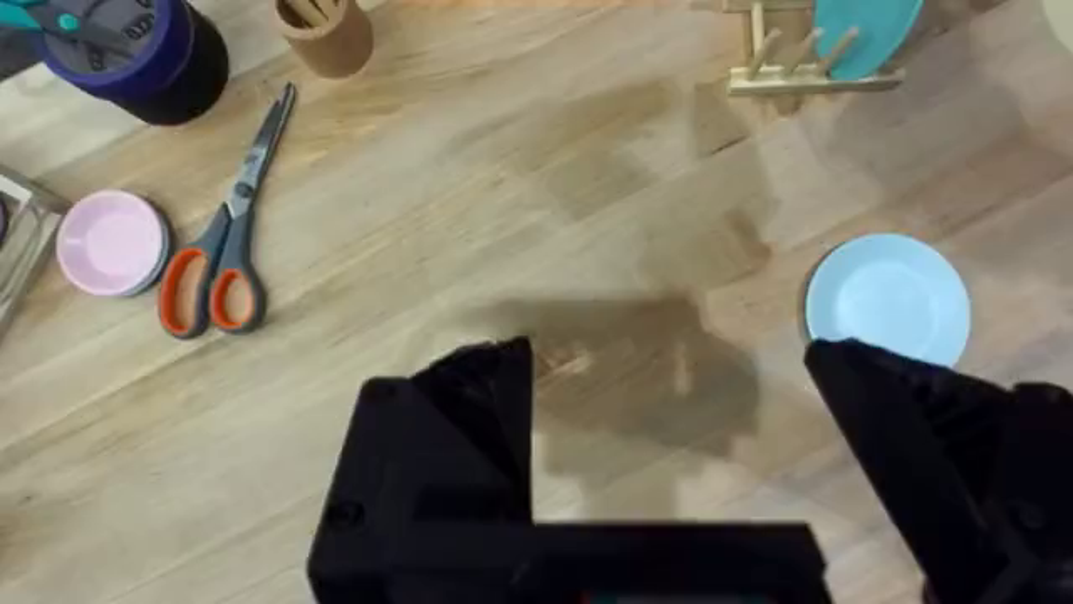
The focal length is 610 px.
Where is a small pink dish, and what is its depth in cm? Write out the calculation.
Location: (111, 240)
Edges: (64, 219), (163, 268)
Apparent size = √((163 - 64)² + (268 - 219)²) = 110 px
Physical size ≈ 8.5 cm
Distance from the camera = focal length · physical size / apparent size = 610 · 8.5 / 110 = 47.1 cm
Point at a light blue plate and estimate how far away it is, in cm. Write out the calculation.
Location: (887, 301)
Edges: (807, 279), (970, 308)
Apparent size = √((970 - 807)² + (308 - 279)²) = 166 px
Physical size ≈ 11.5 cm
Distance from the camera = focal length · physical size / apparent size = 610 · 11.5 / 166 = 42.3 cm
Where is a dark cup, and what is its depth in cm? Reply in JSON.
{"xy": [145, 49], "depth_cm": 40.9}
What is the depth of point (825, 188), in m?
0.455
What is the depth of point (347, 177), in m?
0.471
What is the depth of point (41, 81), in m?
0.490
